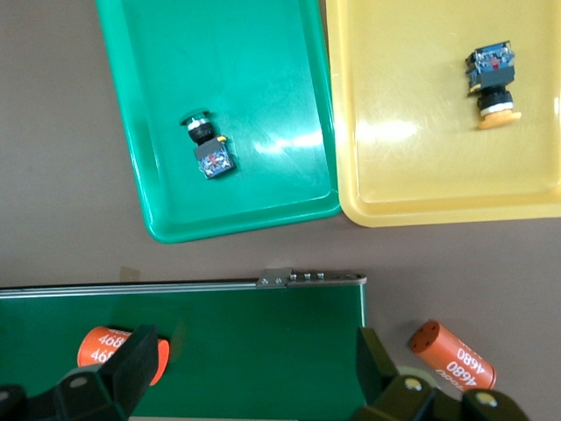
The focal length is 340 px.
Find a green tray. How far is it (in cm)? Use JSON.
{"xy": [246, 60], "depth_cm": 40.0}
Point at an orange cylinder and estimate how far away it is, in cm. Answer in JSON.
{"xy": [458, 364], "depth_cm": 36.7}
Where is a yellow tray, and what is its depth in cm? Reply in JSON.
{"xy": [415, 162], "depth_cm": 38.5}
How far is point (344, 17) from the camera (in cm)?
36.7
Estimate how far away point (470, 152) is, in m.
0.376
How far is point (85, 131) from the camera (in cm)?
44.1
